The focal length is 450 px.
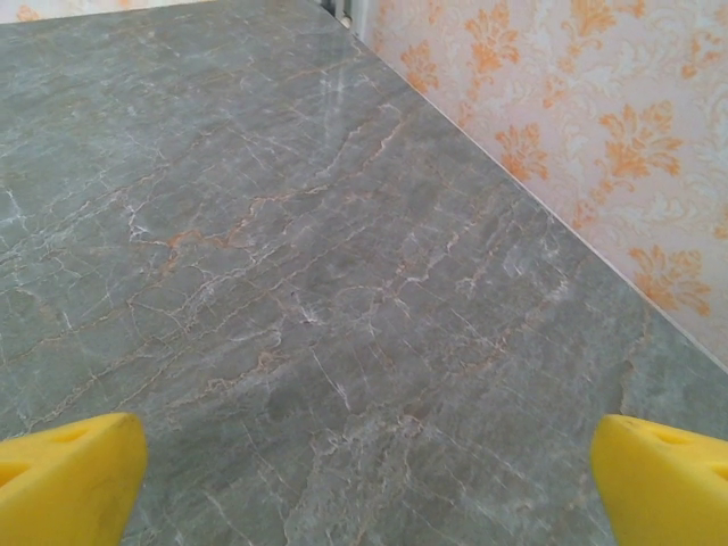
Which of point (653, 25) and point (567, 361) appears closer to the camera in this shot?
point (567, 361)

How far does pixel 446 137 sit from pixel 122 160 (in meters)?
0.209

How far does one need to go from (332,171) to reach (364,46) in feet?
0.555

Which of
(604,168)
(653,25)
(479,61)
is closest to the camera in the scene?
(653,25)

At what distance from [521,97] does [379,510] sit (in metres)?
0.307

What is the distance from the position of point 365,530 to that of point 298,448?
39 millimetres

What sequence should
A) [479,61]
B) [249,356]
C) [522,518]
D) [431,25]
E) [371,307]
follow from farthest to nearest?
[431,25]
[479,61]
[371,307]
[249,356]
[522,518]

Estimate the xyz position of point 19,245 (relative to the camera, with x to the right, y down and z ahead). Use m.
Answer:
(-0.170, -0.012, 0.215)

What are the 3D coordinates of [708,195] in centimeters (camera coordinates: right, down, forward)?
(19.8, -4.3, 25.7)

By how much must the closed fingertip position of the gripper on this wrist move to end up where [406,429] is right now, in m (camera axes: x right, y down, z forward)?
(0.015, 0.031, 0.091)

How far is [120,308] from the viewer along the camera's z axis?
0.660 ft

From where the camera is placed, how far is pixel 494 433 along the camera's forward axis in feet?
0.616

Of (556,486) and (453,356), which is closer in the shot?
(556,486)

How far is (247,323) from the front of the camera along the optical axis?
0.205 m

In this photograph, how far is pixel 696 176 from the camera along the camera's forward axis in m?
0.259

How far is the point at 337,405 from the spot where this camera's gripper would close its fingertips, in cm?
9.7

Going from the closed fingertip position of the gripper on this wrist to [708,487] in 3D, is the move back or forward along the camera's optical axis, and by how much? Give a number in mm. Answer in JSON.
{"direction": "back", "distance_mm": 29}

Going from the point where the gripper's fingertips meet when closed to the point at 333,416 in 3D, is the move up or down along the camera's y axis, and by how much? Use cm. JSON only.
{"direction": "down", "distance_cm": 2.6}

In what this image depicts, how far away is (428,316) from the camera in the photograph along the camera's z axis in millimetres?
220

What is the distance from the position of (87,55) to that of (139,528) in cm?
32.4

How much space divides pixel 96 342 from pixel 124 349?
0.013m

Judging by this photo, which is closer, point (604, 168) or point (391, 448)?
point (391, 448)

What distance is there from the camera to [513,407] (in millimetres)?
196

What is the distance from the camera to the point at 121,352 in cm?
18.9

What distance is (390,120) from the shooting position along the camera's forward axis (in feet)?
1.045

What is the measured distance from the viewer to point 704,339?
0.945ft

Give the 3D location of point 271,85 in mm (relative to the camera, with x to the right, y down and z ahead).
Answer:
(-72, -135, 326)
